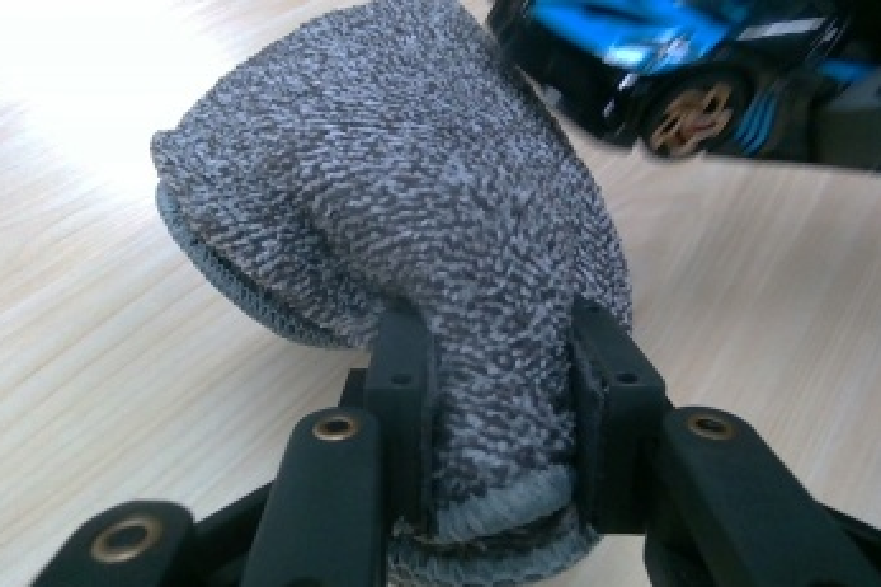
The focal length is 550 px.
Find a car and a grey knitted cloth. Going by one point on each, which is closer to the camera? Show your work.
Car: at (811, 82), depth ≈ 11.4 cm
Grey knitted cloth: at (377, 181), depth ≈ 9.0 cm
Compare the depths: 9.0 < 11.4
Closer to the camera: grey knitted cloth
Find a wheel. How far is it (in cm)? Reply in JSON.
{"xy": [694, 115], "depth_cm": 11.2}
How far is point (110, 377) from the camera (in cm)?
19.1
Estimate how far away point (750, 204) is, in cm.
26.5
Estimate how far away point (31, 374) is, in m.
0.189
